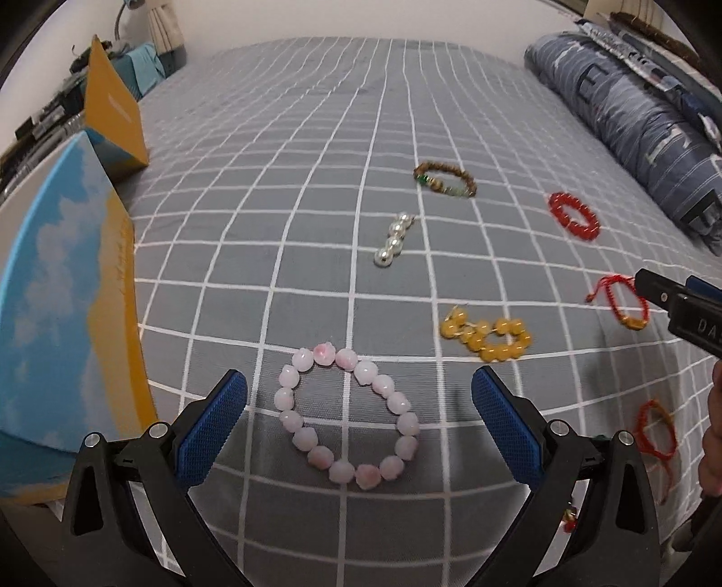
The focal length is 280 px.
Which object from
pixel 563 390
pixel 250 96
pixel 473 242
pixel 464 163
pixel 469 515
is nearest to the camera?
pixel 469 515

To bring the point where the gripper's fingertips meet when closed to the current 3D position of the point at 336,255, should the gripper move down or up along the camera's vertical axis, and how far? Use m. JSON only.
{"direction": "up", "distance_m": 0.062}

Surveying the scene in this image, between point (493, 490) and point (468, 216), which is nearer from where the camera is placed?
point (493, 490)

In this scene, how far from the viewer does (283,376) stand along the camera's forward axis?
13.7cm

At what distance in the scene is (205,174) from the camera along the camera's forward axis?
247 millimetres

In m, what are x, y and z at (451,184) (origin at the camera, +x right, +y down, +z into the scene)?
(0.087, -0.107, 0.238)

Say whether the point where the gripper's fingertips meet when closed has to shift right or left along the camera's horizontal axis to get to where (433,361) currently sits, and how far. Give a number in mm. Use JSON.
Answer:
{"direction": "right", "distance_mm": 41}

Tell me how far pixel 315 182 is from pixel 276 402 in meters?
0.186

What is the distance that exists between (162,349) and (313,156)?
0.230m

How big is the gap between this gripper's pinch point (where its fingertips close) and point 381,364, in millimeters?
19

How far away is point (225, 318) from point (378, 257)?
4.07 inches

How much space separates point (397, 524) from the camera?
3.83 inches

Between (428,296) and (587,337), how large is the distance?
0.426 ft

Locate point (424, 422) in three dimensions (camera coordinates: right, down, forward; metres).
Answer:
(0.033, 0.064, 0.128)

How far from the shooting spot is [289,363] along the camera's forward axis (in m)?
0.145

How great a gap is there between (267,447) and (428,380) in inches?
3.58

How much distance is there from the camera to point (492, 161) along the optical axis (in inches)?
10.95

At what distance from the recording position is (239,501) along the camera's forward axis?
4.01 inches

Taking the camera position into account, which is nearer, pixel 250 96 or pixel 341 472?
pixel 341 472

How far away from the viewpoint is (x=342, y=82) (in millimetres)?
471

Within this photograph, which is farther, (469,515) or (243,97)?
(243,97)

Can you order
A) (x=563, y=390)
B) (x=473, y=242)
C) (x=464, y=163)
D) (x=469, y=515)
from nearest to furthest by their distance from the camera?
(x=469, y=515) → (x=563, y=390) → (x=473, y=242) → (x=464, y=163)

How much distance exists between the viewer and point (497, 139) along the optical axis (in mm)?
334

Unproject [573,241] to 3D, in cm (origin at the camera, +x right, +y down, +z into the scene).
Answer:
(20.7, -5.4, 20.6)

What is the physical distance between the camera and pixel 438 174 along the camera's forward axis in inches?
9.71

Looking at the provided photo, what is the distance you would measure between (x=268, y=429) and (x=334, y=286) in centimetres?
9.2

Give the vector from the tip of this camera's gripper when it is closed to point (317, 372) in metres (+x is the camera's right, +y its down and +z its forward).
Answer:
(-0.022, 0.006, 0.014)
